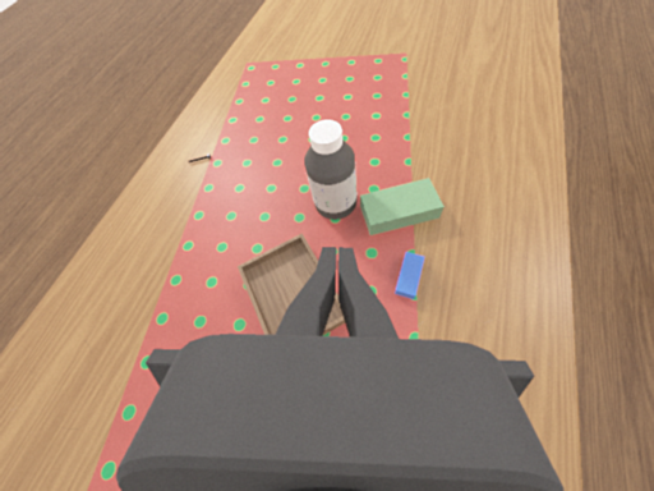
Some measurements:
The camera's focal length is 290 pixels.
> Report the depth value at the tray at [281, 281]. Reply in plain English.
About 0.319 m.
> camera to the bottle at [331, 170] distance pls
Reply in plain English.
Roughly 0.281 m.
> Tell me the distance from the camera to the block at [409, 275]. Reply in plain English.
It's roughly 0.296 m from the lens.
